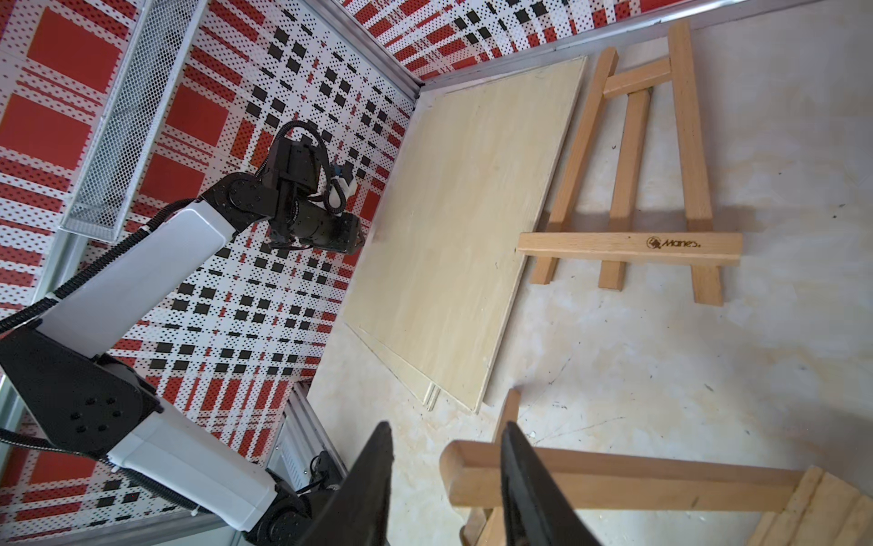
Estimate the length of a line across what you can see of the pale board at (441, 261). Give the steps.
Physical size ≈ 45.2 cm
Edges: (409, 363), (499, 79)
Size in the image = √((499 - 409)² + (363 - 79)²) = 298 px
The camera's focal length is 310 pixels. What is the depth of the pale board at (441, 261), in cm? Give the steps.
Depth = focal length · physical size / size in the image = 310 · 45.2 / 298 = 47.0 cm
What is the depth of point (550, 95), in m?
0.42
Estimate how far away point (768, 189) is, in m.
0.26
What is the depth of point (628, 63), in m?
0.38
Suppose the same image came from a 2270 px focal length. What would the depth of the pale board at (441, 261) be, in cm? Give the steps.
Depth = focal length · physical size / size in the image = 2270 · 45.2 / 298 = 344.3 cm
